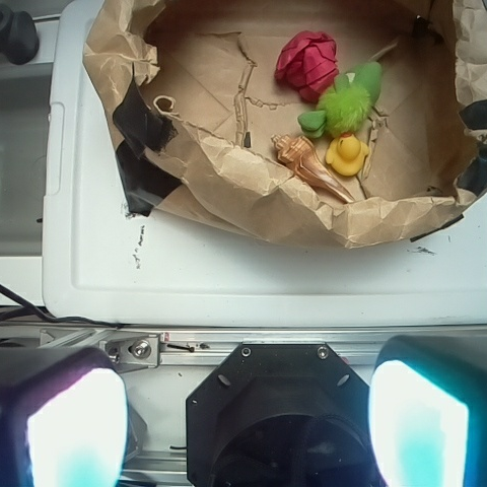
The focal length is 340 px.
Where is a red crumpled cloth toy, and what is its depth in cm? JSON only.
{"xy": [306, 57], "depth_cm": 25.1}
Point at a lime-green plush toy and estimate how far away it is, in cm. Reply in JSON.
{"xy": [347, 101], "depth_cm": 25.1}
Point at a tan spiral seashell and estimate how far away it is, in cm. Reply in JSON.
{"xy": [308, 163], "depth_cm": 27.0}
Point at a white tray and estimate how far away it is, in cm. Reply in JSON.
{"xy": [283, 273], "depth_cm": 28.2}
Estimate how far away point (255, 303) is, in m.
0.28
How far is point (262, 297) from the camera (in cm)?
28.1
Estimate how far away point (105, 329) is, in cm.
28.5
